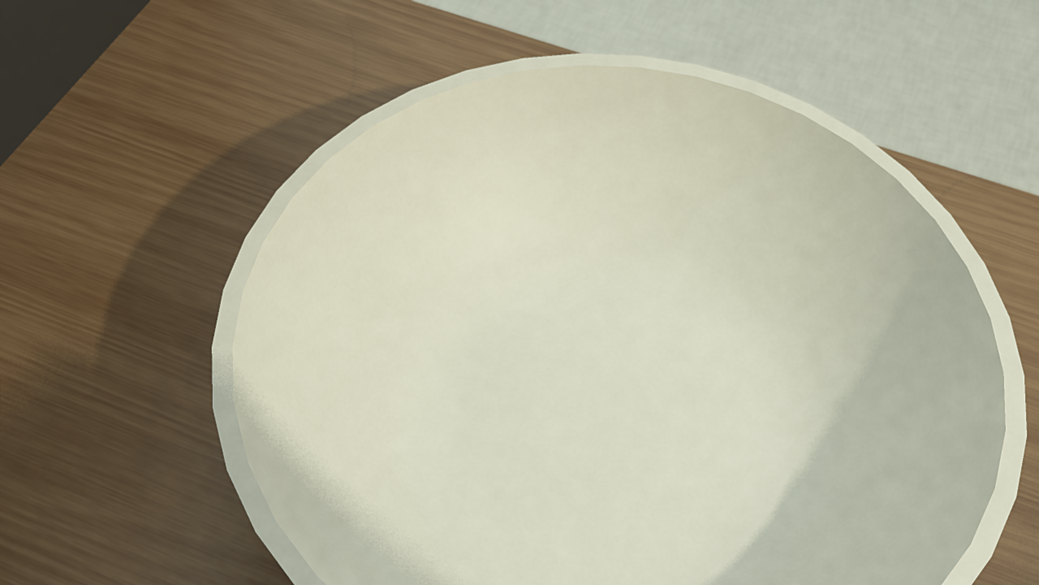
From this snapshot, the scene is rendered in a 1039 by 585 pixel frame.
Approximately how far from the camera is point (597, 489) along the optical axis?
0.682 ft

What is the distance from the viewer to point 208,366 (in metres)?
0.224

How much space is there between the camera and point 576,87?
228mm

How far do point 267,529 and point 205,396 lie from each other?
0.055 meters

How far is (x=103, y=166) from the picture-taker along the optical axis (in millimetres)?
251

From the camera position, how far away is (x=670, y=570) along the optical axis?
0.200 metres

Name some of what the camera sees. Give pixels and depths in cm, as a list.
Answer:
- bowl (614, 345): 22.5 cm

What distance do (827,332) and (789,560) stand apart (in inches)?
1.67

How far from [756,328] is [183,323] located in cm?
10.2

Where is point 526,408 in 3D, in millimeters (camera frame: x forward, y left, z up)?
(216, -1, -20)

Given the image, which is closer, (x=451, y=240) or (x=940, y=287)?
(x=940, y=287)

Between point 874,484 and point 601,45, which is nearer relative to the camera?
point 874,484

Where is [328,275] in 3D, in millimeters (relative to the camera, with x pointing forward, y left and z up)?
(213, 32, 3)

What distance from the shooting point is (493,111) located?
8.93 inches

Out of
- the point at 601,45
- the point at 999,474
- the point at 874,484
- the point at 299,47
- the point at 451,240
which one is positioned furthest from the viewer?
the point at 601,45

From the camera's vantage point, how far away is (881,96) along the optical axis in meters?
1.575

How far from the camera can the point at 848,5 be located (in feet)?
5.491
